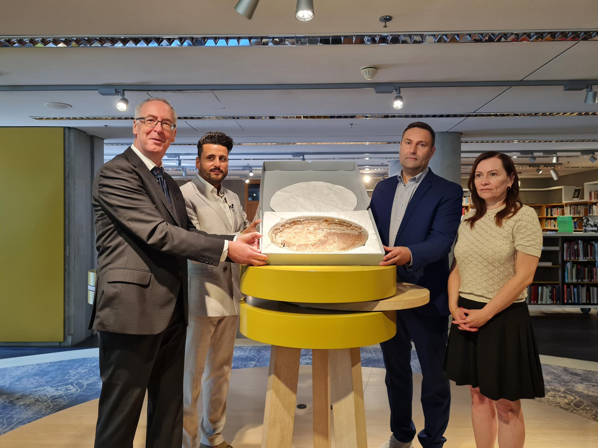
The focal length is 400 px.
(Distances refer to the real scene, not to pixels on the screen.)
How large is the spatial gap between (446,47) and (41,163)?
484 cm

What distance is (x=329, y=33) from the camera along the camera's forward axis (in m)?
2.58

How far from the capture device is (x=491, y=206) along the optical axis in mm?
1676

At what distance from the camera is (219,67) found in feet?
10.3

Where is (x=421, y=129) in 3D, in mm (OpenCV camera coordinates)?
(532, -409, 1751)

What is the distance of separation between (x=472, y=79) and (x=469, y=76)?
4.0 inches

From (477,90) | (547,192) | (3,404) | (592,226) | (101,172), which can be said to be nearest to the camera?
(101,172)

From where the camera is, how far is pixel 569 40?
2594 millimetres

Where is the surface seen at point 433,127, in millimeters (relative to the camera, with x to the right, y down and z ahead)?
(1773, -1269, 5320)

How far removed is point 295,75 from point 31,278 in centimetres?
419

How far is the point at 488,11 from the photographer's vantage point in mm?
2289

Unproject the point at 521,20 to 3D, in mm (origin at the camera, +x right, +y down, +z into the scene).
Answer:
(1319, -1208, 2398)

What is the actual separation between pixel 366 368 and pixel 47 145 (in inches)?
182

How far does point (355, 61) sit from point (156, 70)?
1557 millimetres

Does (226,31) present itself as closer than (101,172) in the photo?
No

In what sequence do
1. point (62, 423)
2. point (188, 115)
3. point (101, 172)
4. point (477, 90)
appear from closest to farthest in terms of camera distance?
point (101, 172) < point (62, 423) < point (477, 90) < point (188, 115)

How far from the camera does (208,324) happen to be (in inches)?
75.6

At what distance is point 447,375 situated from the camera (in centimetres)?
167

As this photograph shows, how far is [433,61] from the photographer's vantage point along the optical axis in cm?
302

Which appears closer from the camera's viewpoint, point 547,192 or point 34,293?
point 34,293

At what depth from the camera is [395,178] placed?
1971 mm

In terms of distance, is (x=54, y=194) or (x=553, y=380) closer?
(x=553, y=380)

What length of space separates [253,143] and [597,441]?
5533 millimetres
